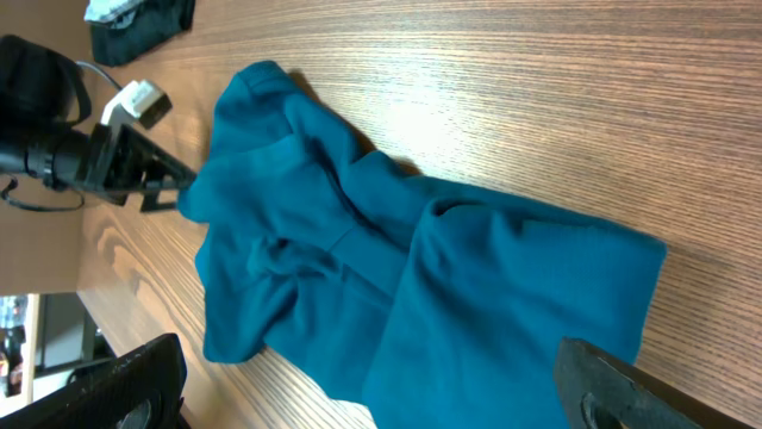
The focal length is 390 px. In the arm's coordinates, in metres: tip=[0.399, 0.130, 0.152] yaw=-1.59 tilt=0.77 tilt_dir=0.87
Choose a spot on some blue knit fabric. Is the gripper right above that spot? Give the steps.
Blue knit fabric: pixel (456, 292)
Going straight down, the gripper lands at: (527, 288)
Gap right in the picture ≈ -0.038 m
Gap up in the picture ≈ -0.006 m
Picture right, in the arm's axes = (cos(yaw), sin(yaw)) = (cos(-1.59), sin(-1.59)) = (-0.019, -1.000)
Picture up, in the arm's axes = (-sin(yaw), cos(yaw)) = (1.000, -0.019)
Move = gap right × picture right + gap up × picture up = -0.038 × (-0.019, -1.000) + (-0.006) × (1.000, -0.019) = (-0.005, 0.038) m
Goal = tip + move = (0.399, 0.130) + (-0.005, 0.038) = (0.394, 0.168) m
Length of the move = √((-0.005)² + 0.038²) = 0.038 m
Lined up (within 0.02 m)? 0.038 ≥ 0.02, so no
